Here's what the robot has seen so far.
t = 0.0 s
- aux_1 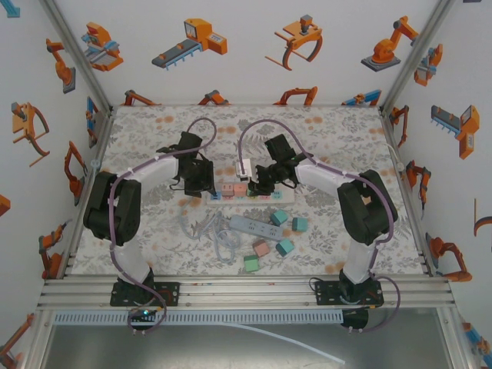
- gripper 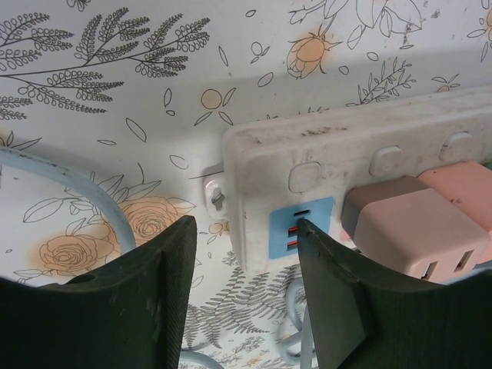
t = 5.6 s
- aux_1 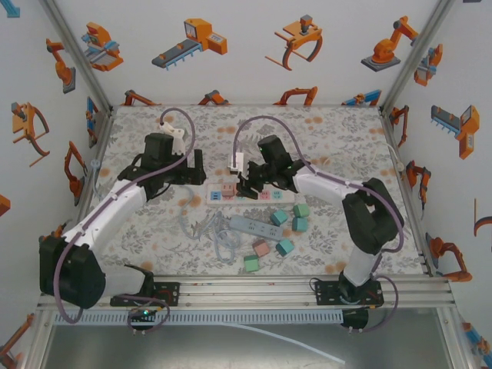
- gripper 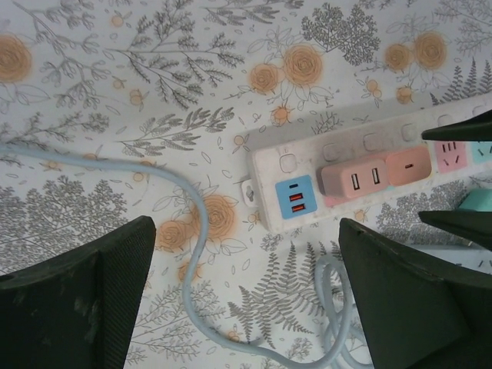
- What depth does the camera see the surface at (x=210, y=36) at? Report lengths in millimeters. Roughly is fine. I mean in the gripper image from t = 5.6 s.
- It's 279mm away.
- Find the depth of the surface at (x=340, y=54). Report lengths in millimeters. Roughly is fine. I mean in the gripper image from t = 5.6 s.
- The depth is 304mm.
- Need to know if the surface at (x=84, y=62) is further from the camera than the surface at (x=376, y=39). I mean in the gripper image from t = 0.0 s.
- no
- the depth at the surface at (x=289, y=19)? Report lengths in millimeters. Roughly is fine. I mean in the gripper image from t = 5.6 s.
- Depth: 292mm.
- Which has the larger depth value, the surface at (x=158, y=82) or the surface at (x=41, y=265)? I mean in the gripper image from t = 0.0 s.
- The surface at (x=41, y=265) is further away.
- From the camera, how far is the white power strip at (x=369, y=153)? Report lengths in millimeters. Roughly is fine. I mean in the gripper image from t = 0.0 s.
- 137mm.
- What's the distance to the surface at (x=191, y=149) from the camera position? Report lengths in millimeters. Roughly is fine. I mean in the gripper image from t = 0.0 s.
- Roughly 144mm.
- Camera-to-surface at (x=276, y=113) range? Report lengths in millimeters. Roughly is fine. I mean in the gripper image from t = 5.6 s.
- It's roughly 295mm from the lens.
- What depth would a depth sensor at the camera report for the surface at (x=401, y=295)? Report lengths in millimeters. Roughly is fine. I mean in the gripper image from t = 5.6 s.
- The camera is 87mm from the surface at (x=401, y=295).
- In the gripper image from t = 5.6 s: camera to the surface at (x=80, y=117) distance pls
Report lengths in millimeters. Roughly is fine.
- Approximately 262mm.
